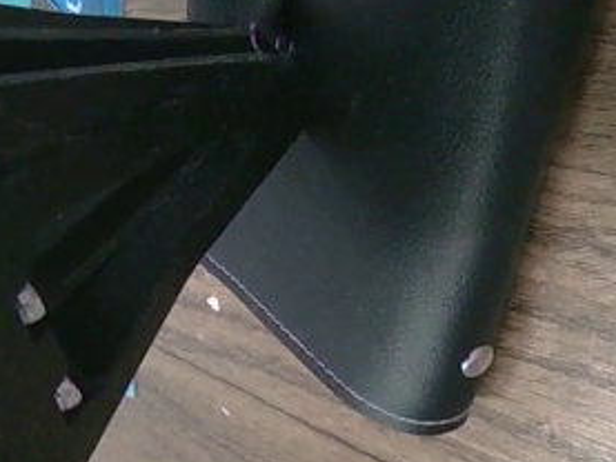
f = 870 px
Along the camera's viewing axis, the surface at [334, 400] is 7.6 in out.
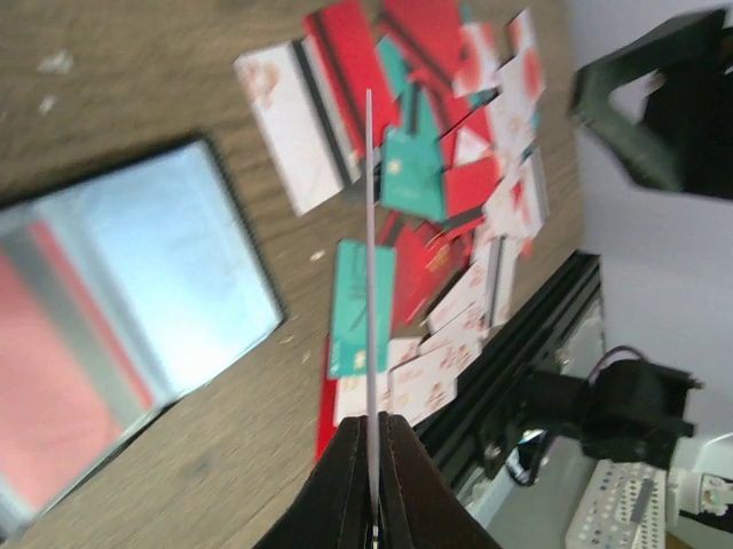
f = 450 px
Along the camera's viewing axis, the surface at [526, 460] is 19.5 in out.
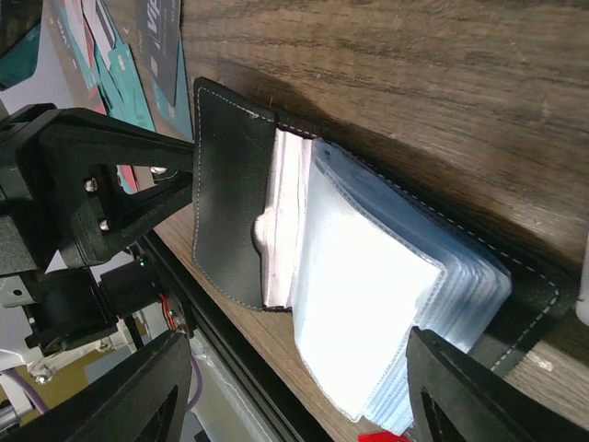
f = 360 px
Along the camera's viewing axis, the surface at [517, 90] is 2.9 in out.
